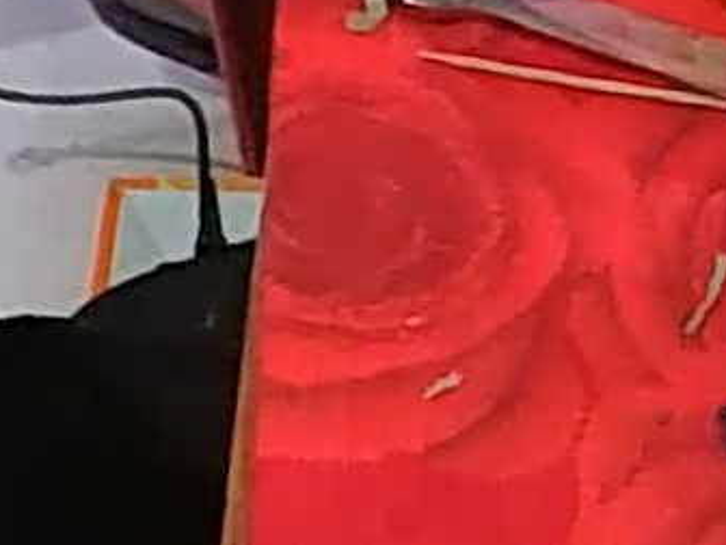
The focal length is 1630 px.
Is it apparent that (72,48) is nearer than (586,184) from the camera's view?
No

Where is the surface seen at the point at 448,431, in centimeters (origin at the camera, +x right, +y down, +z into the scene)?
(1.4, 2.7, 27.8)

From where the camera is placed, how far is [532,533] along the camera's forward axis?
26.9cm

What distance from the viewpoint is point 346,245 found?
29.6 cm

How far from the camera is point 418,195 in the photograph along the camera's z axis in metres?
0.30

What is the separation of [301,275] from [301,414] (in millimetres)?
27

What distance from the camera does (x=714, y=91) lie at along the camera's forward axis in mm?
316

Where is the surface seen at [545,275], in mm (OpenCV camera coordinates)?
(33, 1, 292)

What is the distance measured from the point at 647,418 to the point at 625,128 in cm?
6.2

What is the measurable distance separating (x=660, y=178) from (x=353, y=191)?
0.06 meters

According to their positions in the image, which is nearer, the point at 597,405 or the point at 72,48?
the point at 597,405

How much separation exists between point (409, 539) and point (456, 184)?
71 mm

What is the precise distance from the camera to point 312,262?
0.963ft

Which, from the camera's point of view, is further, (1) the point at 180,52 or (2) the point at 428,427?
(1) the point at 180,52

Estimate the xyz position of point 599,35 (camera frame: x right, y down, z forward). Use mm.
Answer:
(47, -47, 324)

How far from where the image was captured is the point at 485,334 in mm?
286

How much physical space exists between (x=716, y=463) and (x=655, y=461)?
10mm

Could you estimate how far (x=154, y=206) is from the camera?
0.74 m

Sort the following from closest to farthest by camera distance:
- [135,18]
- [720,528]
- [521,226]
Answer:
1. [720,528]
2. [521,226]
3. [135,18]

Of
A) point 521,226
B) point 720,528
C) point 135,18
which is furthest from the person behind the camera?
point 135,18

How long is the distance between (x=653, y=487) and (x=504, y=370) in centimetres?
3.2

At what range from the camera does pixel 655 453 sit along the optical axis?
0.28 metres

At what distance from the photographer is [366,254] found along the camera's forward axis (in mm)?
295
